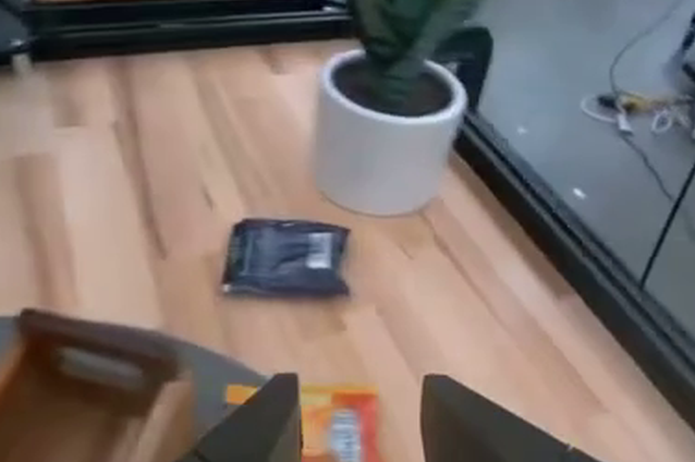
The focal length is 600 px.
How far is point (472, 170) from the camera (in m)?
0.459
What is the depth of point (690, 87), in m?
2.455
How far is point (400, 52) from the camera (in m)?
0.341
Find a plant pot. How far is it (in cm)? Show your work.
Position in the image: (379, 152)
Edges: (316, 124), (451, 146)
Apparent span = √((451 - 316)² + (146 - 124)²) = 137 px
Physical span ≈ 8.9 cm
Depth = focal length · physical span / apparent span = 600 · 8.9 / 137 = 39.0 cm
